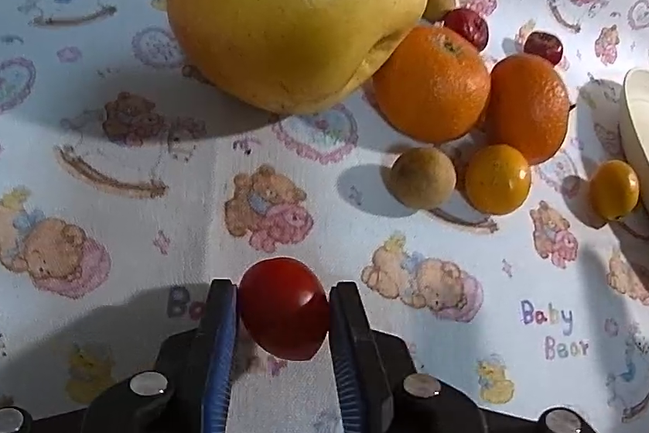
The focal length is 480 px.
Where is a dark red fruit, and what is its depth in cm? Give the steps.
Location: (281, 299)
Edge pixels: (283, 257), (283, 359)
Size in the image = 359 - 257 = 102 px
Real size ≈ 2.7 cm
Depth = focal length * real size / size in the image = 480 * 2.7 / 102 = 12.7 cm
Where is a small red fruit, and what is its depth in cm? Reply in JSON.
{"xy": [540, 44], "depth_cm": 25.1}
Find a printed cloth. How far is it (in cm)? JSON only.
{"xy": [24, 190], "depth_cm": 14.2}
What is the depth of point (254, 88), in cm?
15.0
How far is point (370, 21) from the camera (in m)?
0.135
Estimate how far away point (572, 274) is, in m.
0.178
